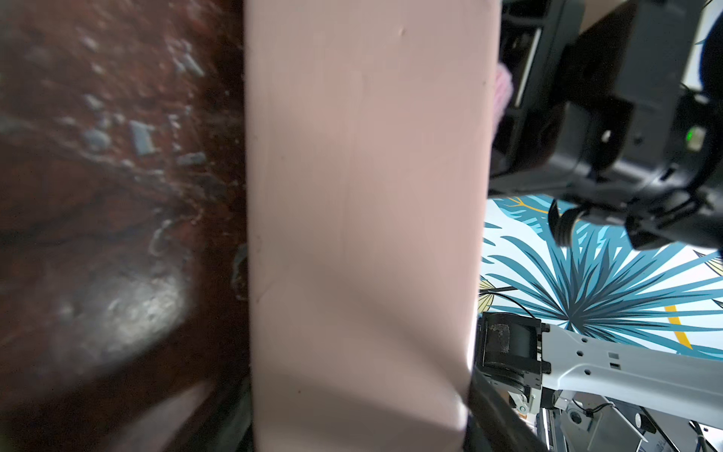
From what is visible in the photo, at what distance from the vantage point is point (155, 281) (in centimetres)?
6.8

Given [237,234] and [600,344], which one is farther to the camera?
[600,344]

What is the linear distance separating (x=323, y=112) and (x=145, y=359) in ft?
0.251

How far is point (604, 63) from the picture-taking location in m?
0.074

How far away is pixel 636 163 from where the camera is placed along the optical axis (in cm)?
7.1

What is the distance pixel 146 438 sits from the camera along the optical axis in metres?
0.070

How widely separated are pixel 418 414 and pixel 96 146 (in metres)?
0.101

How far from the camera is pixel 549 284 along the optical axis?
0.624 meters

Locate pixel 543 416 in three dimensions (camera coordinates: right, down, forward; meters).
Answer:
(0.573, 0.564, 0.791)

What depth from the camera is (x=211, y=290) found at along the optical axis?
0.268ft

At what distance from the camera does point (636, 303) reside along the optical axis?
573mm

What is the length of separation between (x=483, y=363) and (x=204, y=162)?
0.417 meters

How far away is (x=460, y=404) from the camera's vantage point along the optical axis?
7.3 cm

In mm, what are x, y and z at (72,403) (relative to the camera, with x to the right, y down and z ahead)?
(-64, 37, 56)

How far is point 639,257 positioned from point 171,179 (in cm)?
80.4

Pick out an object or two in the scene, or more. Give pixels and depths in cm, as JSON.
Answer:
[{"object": "case", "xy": [363, 219], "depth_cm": 6.5}]

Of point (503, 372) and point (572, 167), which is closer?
point (572, 167)

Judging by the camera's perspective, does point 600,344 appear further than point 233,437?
Yes
